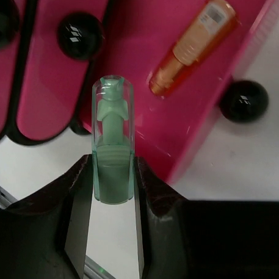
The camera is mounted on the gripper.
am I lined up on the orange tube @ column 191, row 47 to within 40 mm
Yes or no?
no

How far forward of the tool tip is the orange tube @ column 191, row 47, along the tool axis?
About 82 mm along the axis.

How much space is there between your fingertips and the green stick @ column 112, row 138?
23 mm.

